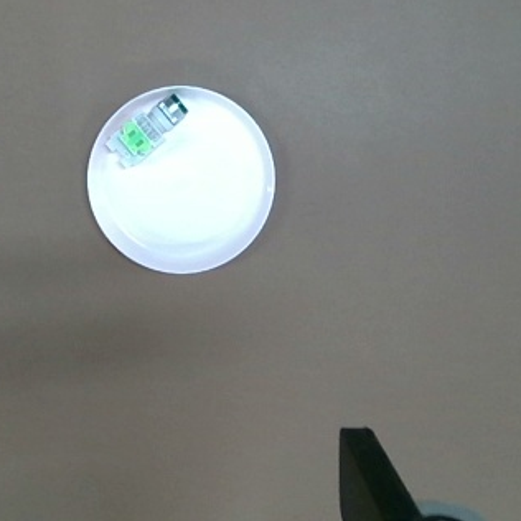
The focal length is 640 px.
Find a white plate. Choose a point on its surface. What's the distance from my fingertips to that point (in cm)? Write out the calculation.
Where the fingertips would meet: pixel (151, 439), depth ≈ 16.4 cm
White plate: pixel (183, 211), depth ≈ 64.5 cm
Ahead = object depth − fingertip depth = 64.5 − 16.4 = 48.1 cm
Right of the fingertips ≈ 0.1 cm
Down from the fingertips ≈ -5.5 cm
Straight-line distance = √(ahead² + right² + down²) = √(48.1² + 0.1² + (-5.5)²) = 48.4 cm
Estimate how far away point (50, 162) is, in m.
0.648
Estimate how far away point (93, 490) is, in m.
0.677
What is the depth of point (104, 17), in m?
0.636
